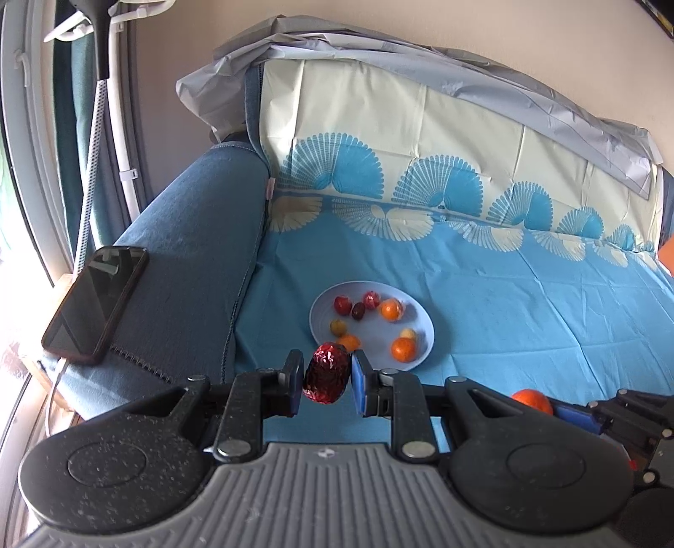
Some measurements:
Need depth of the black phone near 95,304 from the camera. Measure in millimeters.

249 mm

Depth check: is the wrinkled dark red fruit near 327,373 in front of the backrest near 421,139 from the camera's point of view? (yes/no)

Yes

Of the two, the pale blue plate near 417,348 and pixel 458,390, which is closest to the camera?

Pixel 458,390

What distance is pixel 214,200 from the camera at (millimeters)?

491 mm

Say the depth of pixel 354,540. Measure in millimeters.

37 mm

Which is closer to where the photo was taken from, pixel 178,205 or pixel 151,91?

Pixel 178,205

